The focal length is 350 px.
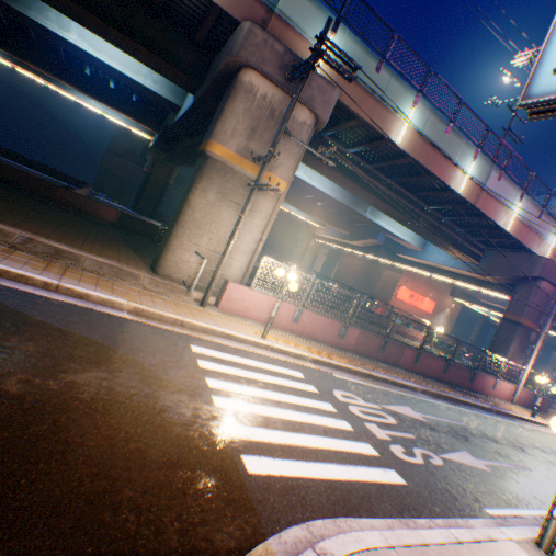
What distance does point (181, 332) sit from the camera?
29.0 ft

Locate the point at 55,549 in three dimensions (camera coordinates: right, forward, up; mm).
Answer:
(-1677, 2911, -2053)

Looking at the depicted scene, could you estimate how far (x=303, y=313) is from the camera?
13.2m

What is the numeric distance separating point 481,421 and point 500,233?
13803 mm

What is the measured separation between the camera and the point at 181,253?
12.3 m

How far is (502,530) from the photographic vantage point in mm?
5548

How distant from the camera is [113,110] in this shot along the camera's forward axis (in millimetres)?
29439

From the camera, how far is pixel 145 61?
50.1 ft

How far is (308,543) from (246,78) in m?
12.5

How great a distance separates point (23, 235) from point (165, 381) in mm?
6552

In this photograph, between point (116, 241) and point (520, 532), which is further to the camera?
point (116, 241)

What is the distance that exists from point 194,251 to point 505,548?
10.8 meters

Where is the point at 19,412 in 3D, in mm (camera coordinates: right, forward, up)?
(-2812, 4119, -1457)

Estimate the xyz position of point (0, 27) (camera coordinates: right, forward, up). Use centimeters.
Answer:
(-1897, 2425, 1723)

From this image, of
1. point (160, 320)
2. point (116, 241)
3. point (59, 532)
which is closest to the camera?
point (59, 532)

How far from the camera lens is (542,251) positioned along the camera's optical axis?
22.3m

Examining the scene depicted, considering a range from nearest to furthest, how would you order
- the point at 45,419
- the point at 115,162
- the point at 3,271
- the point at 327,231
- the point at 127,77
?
the point at 45,419 < the point at 3,271 < the point at 127,77 < the point at 327,231 < the point at 115,162

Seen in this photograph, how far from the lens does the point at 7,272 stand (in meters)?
7.48

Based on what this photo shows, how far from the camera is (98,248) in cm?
1232

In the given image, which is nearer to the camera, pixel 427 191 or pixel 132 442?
pixel 132 442

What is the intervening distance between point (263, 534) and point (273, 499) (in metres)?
0.59

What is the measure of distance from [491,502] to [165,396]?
6531mm
